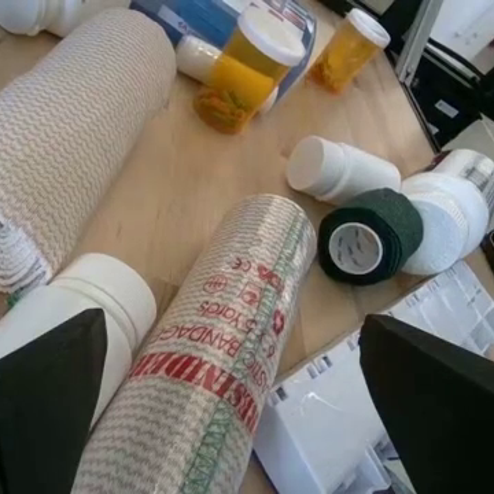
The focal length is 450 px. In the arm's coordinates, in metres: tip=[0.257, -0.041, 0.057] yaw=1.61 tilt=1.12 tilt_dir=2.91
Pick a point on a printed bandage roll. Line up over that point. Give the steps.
Printed bandage roll: at (222, 342)
Spot straight below the gripper: (176, 376)
Offset right in the picture ~ 0.013 m
Offset up in the picture ~ 0.012 m
Picture right, in the arm's axes = (cos(yaw), sin(yaw)) = (cos(1.61), sin(1.61)) = (-0.039, 0.999)
Picture up, in the arm's axes = (-sin(yaw), cos(yaw)) = (-0.999, -0.039)
Move = offset right * picture right + offset up * picture up = 0.013 * (-0.039, 0.999) + 0.012 * (-0.999, -0.039) = (-0.012, 0.013) m
New position = tip + move = (0.257, -0.041) + (-0.012, 0.013) = (0.245, -0.028) m
Length of the move = sqrt((-0.012)**2 + 0.013**2) = 0.018 m
Lined up before the move (within 0.02 m)? 0.018 < 0.02, so yes
